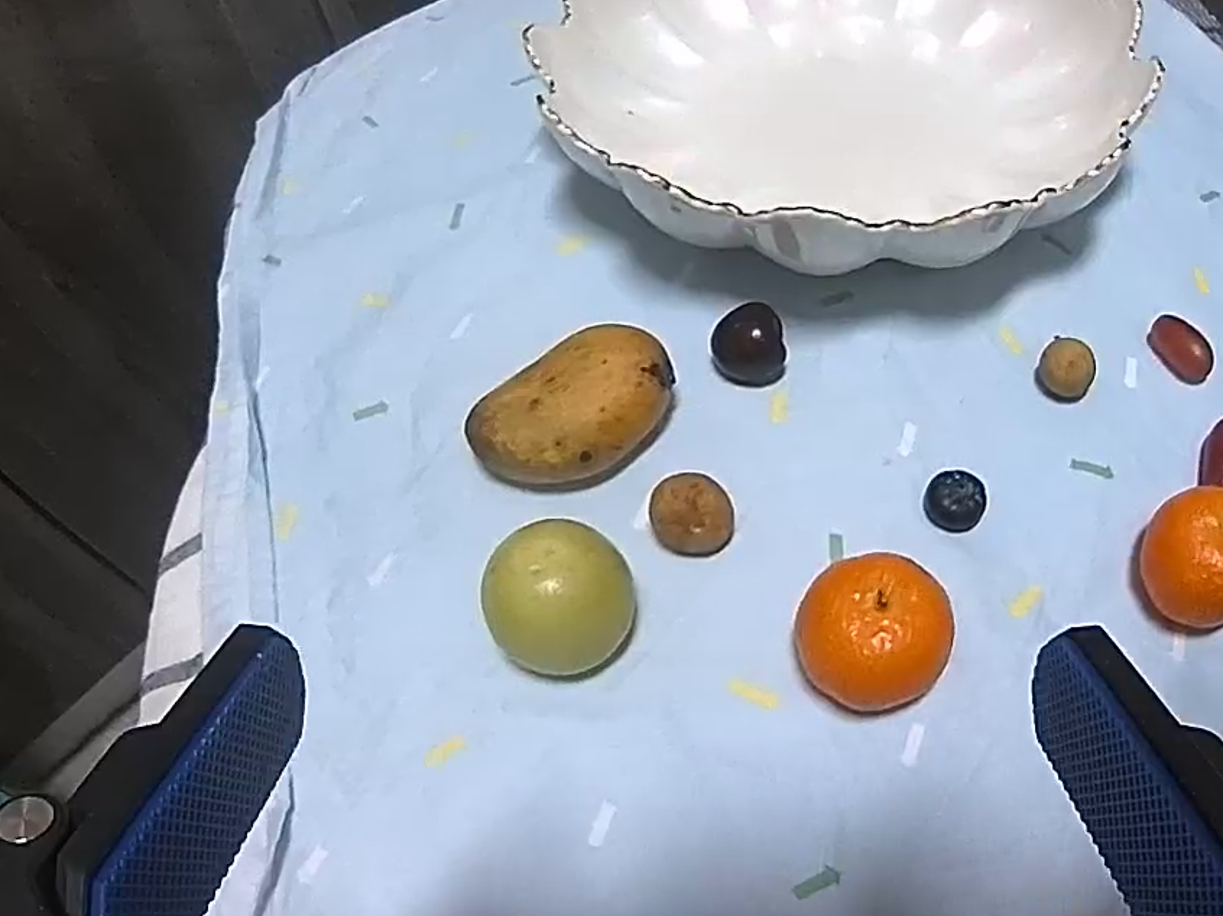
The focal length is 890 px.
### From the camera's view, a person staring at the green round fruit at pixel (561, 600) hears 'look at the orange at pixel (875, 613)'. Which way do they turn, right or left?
right

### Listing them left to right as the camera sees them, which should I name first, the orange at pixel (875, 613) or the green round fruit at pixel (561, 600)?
the green round fruit

